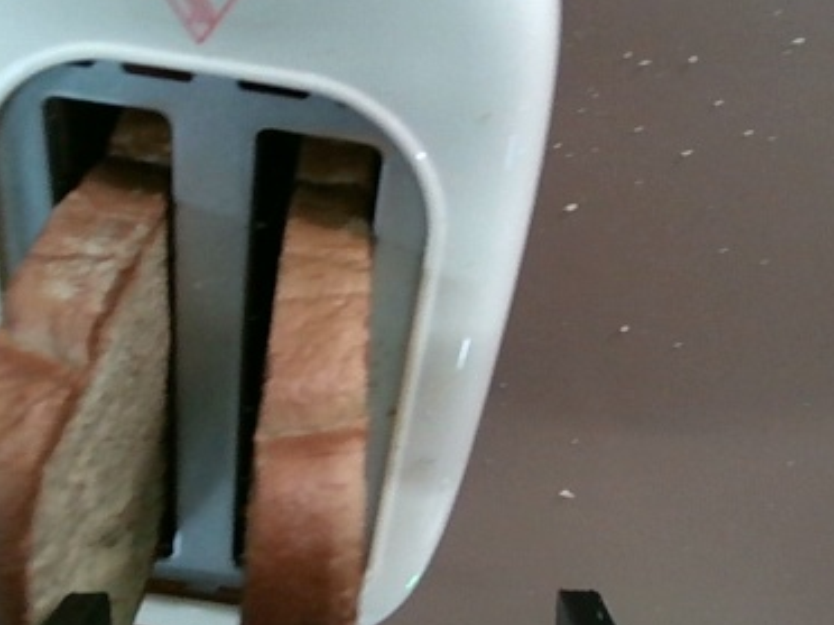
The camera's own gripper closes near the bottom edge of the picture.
Question: alignment move for the bread at 310,437 in millimeters? Answer in JSON. Positive means right and down.
Answer: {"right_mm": -2, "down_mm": -43}

Question: Camera distance of the bread at 310,437 in millimeters? Answer in JSON.
Answer: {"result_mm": 130}

